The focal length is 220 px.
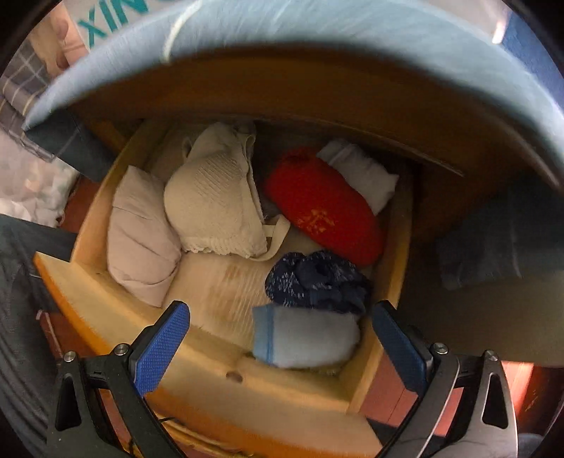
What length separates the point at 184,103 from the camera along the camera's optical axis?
13.3 cm

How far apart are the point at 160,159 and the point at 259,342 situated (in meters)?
0.315

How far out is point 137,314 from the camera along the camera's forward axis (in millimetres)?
169

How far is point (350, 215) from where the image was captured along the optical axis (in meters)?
0.184

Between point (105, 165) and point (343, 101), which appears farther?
point (105, 165)

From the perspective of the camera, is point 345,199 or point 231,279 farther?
point 231,279

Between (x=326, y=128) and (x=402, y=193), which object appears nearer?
(x=326, y=128)

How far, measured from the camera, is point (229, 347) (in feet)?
0.651

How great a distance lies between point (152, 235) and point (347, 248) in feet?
0.680

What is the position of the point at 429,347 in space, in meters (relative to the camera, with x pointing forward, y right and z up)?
(0.063, 0.058, -0.043)

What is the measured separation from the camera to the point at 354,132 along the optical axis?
119 mm

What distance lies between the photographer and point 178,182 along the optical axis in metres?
0.212

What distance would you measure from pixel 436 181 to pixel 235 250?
0.630 ft

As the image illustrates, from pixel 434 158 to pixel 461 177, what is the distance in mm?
36

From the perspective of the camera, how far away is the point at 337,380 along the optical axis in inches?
6.99

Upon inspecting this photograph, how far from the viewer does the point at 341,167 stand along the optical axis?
21.9cm

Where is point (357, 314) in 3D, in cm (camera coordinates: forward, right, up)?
(17.6, 6.7, -6.6)
